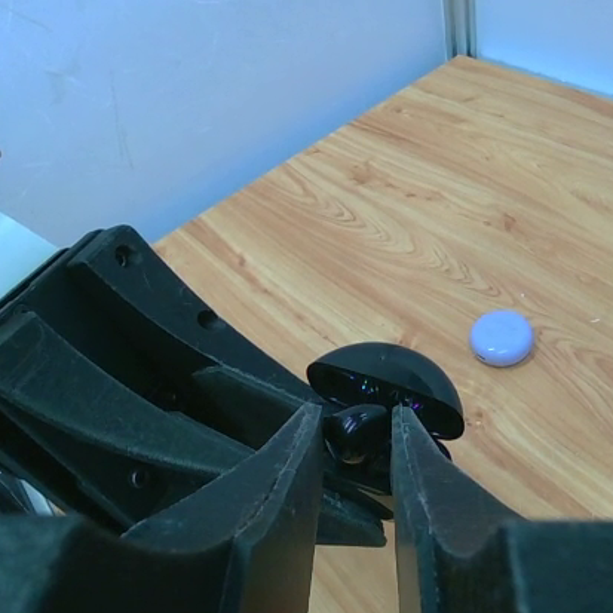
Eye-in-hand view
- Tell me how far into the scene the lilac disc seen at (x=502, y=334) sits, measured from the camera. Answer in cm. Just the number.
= 45.1
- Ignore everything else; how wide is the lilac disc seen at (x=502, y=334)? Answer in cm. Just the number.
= 4.8
